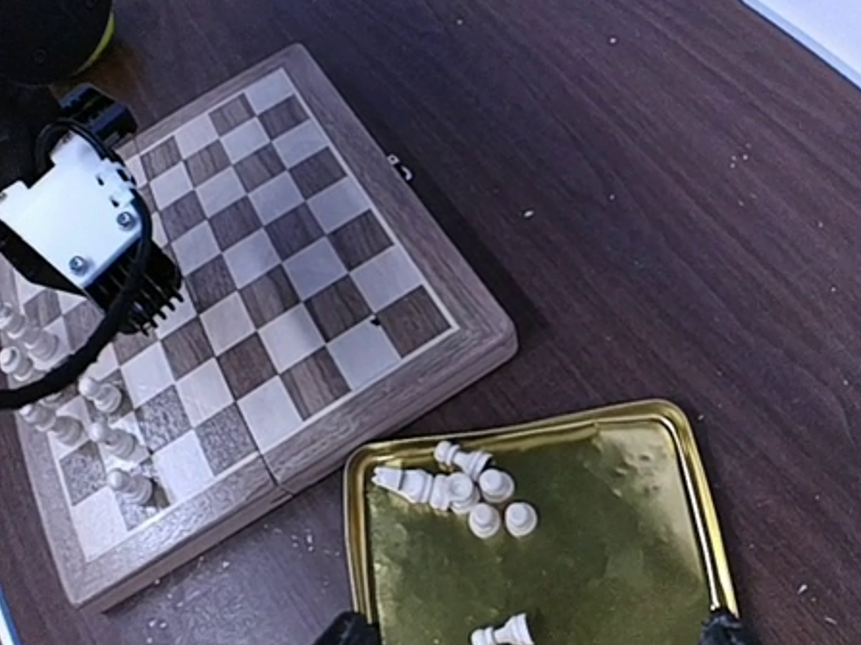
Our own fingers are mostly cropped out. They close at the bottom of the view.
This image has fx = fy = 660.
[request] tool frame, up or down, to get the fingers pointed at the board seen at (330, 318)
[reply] Down.
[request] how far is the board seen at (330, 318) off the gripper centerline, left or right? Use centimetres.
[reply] Left: 10.5 centimetres.
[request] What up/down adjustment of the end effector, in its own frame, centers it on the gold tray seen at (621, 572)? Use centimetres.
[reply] Down: 15.5 centimetres.
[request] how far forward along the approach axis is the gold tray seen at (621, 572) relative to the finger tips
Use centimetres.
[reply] Around 15.4 centimetres.
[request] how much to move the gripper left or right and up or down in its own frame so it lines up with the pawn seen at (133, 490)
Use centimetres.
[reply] Left: 20.3 centimetres / down: 11.9 centimetres.
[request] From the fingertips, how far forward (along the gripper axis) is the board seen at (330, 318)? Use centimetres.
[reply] Around 23.8 centimetres.
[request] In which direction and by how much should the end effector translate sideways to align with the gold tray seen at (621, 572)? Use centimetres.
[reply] Right: 4.4 centimetres.
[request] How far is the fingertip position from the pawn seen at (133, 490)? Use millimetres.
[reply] Around 283 millimetres.
